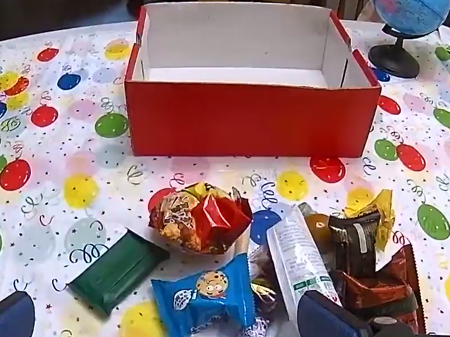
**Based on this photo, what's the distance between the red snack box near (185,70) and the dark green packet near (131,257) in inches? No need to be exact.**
13 inches.

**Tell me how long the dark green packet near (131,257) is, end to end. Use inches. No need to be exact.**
3 inches.

